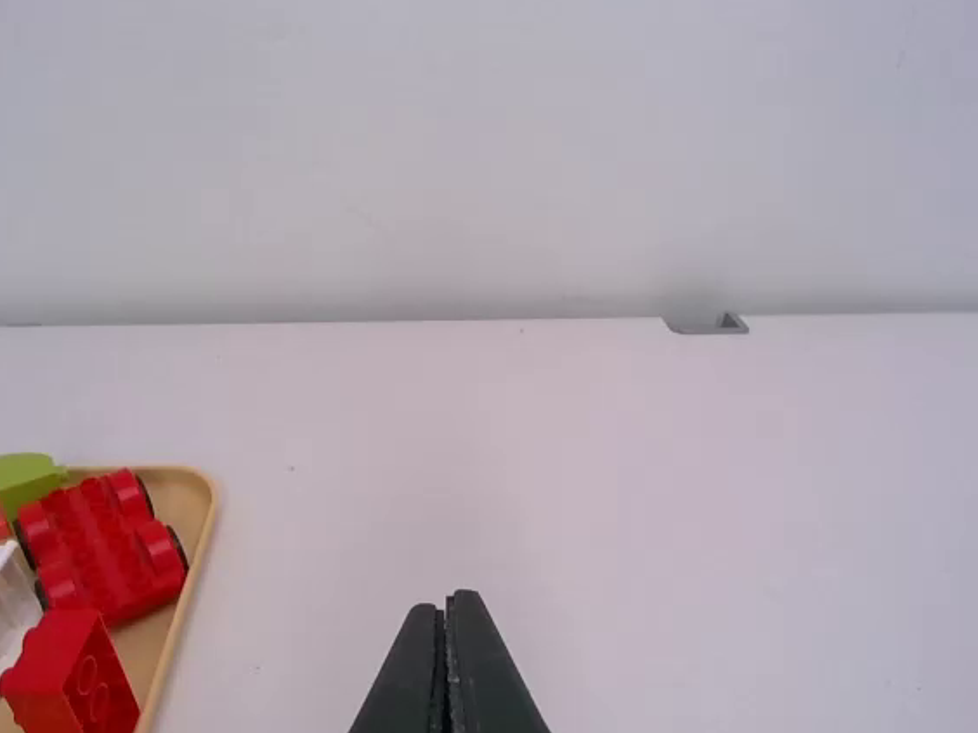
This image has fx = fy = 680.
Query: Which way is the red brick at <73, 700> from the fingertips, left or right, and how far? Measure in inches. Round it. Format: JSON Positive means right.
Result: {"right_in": -5}
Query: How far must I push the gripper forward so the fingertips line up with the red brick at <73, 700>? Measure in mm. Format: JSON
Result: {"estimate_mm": 87}
